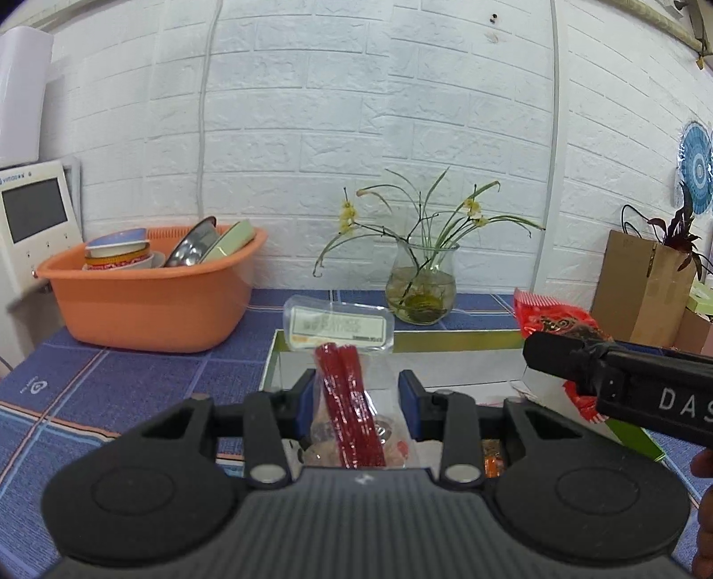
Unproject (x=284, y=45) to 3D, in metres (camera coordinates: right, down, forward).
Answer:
(-0.140, -0.423, 0.431)

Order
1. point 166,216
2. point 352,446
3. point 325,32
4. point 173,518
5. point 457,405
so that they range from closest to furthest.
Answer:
point 173,518
point 457,405
point 352,446
point 325,32
point 166,216

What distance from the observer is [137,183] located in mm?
481

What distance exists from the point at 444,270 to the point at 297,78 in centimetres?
40.0

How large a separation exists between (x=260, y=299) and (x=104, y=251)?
273 millimetres

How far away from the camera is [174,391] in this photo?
0.956 feet

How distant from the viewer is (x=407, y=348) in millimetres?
313

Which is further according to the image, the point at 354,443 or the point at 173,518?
the point at 354,443

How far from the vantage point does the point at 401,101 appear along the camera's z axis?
494mm

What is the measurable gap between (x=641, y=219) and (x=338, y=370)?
0.882 metres

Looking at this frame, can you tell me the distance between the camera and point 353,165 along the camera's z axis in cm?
52.7

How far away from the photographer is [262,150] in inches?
19.64

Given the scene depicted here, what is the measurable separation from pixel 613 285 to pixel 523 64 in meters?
0.521

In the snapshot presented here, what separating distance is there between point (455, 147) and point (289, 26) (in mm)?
369

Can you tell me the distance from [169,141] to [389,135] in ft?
1.283

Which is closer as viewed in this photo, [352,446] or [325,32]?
[352,446]

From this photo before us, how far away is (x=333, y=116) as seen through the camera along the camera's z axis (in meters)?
0.493

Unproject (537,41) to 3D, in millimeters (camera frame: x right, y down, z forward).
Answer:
(344, -514, 454)

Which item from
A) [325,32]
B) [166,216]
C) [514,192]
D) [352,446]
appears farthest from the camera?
[514,192]

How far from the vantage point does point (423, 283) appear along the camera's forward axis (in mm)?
483

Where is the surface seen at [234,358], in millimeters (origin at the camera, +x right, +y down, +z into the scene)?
(-156, 73, 364)

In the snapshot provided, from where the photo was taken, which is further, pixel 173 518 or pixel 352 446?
pixel 352 446

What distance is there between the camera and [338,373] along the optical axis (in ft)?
0.493
